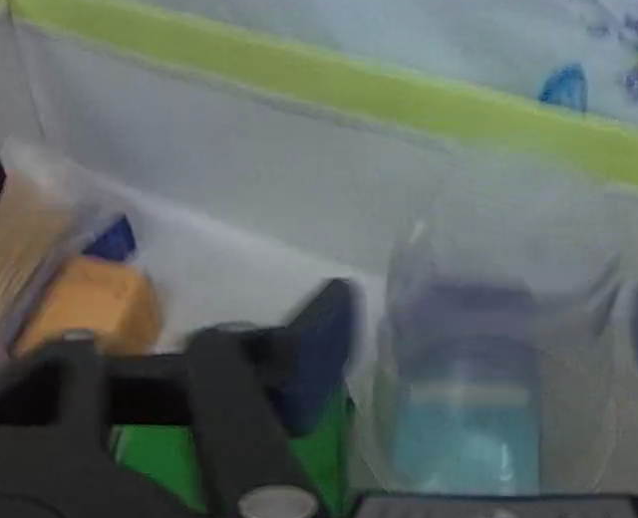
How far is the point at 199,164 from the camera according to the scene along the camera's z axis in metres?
0.256

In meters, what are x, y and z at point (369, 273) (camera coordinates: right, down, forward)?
(0.017, 0.005, 0.251)

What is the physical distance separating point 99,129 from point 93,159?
0.066 ft

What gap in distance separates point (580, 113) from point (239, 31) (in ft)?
0.332

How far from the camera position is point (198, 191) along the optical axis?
26.6cm

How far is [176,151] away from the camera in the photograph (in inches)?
10.15

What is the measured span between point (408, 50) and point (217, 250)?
4.24 inches

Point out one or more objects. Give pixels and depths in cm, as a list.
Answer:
- green-rimmed box (394,92): 19.5 cm
- small tan carton (98,306): 22.7 cm

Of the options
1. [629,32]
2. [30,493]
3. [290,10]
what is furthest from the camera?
[290,10]

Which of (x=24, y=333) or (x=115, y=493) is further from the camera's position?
(x=24, y=333)

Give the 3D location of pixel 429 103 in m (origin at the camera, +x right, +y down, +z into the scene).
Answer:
(0.029, -0.041, 0.192)

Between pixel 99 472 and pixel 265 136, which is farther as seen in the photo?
pixel 265 136

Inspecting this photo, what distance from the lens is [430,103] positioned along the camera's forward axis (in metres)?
0.192

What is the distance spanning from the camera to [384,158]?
211mm

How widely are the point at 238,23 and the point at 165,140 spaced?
5.3 centimetres

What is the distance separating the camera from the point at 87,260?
0.242m

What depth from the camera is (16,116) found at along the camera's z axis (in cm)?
28.2

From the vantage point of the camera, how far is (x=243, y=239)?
0.270 meters
